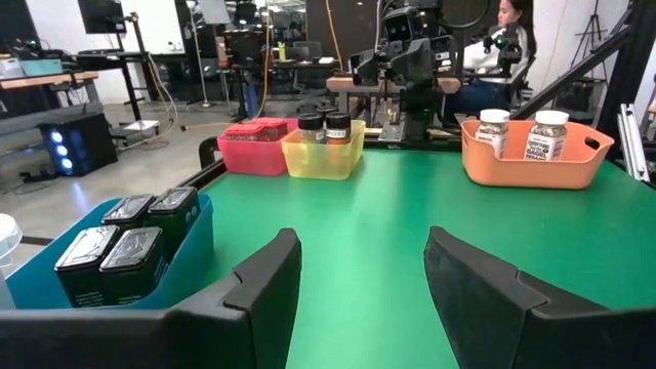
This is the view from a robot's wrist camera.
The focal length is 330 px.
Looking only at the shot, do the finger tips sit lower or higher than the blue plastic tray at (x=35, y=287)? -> higher
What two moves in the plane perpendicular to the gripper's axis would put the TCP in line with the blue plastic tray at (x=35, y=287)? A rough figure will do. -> left: 27 centimetres; down: 12 centimetres
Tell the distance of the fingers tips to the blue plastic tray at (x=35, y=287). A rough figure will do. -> 33 centimetres
